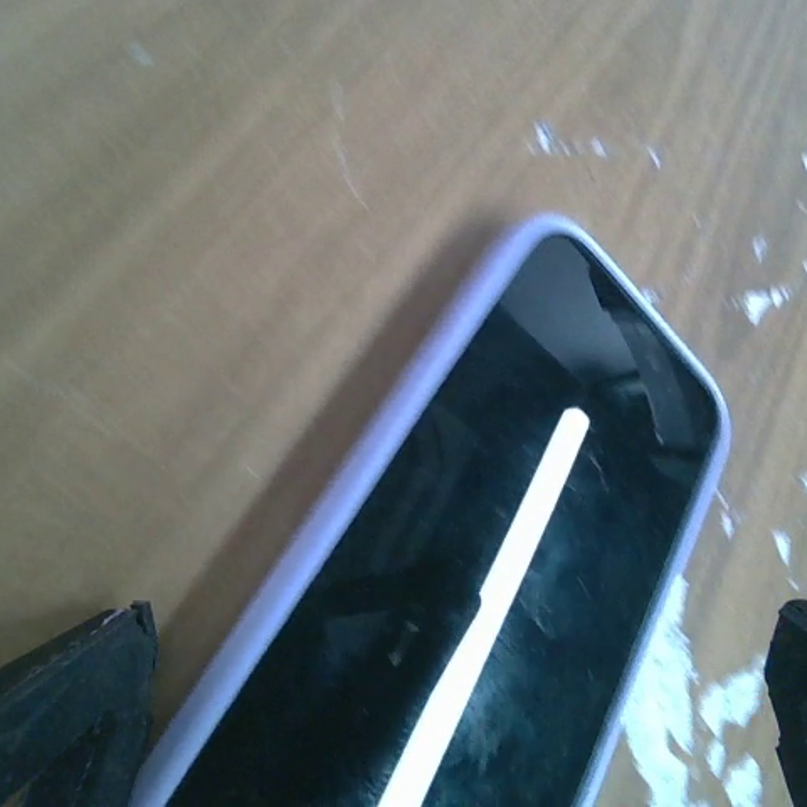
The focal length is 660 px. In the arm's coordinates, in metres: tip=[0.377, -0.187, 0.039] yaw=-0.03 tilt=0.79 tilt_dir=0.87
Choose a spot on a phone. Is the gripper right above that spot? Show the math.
Phone: pixel (439, 646)
Going straight down, the gripper lands at: (399, 628)
Offset right in the picture ≈ 0.008 m
Offset up in the picture ≈ -0.004 m
Picture right, in the arm's axes = (cos(yaw), sin(yaw)) = (cos(-0.03), sin(-0.03)) = (1.000, -0.030)
Picture up, in the arm's axes = (-sin(yaw), cos(yaw)) = (0.030, 1.000)
Move = offset right * picture right + offset up * picture up = 0.008 * (1.000, -0.030) + (-0.004) * (0.030, 1.000) = (0.008, -0.004) m
New position = tip + move = (0.377, -0.187) + (0.008, -0.004) = (0.385, -0.191) m
Distance to move = sqrt(0.008^2 + (-0.004)^2) = 0.009 m
Lined up (within 0.02 m)? 0.009 < 0.02, so yes
